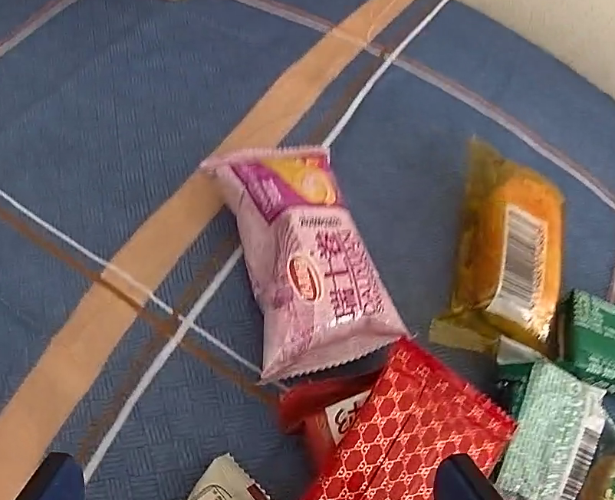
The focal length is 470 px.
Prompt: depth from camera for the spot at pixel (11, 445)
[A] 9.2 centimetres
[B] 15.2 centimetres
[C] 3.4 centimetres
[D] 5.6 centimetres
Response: B

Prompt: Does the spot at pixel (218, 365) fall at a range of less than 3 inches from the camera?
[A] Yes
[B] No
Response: B

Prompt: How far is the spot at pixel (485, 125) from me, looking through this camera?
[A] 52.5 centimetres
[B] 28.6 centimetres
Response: B

